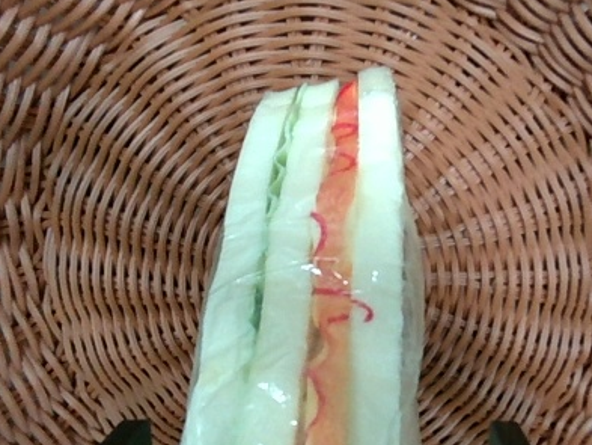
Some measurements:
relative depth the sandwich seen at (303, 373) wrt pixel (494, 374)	-8.4 cm
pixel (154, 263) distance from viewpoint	23.3 cm
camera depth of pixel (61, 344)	24.6 cm
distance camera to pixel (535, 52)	19.5 cm
